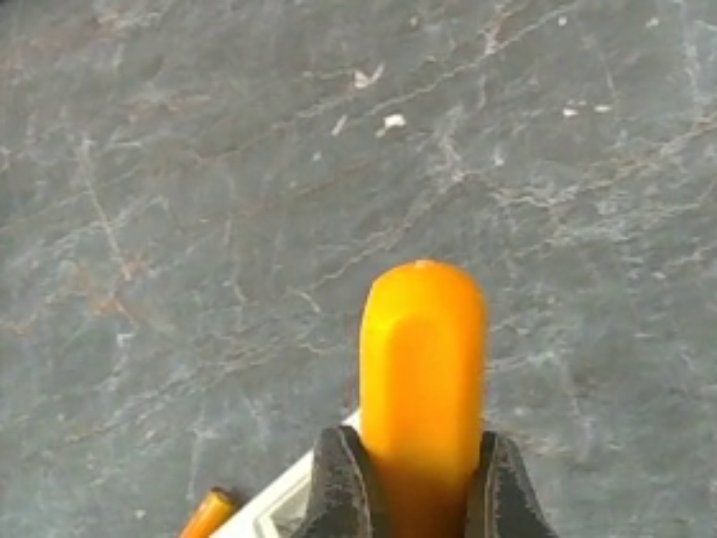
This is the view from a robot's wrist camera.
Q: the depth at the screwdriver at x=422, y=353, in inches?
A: 4.7
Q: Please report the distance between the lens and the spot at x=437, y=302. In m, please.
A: 0.118
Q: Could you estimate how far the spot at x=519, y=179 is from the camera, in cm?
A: 29.4
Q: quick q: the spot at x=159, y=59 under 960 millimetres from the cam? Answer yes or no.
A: Yes.
